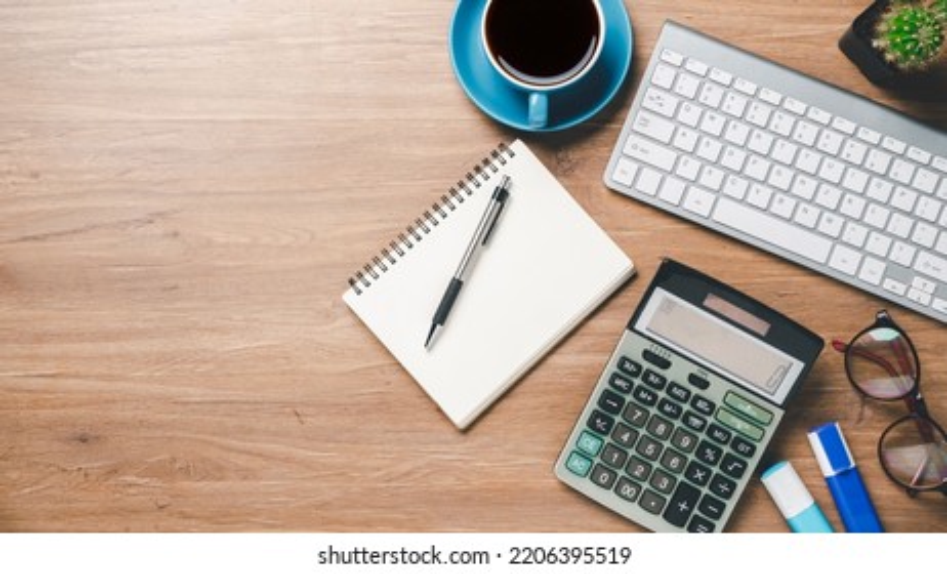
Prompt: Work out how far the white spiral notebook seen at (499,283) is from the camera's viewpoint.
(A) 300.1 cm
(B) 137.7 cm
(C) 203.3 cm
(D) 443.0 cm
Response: B

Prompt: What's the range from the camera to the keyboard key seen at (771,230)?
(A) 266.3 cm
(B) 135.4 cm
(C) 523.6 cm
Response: B

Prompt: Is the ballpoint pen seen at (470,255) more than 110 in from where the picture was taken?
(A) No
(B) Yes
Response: A

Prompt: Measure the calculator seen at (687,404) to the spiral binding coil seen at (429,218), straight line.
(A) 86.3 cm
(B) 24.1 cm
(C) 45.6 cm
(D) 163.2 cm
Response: B

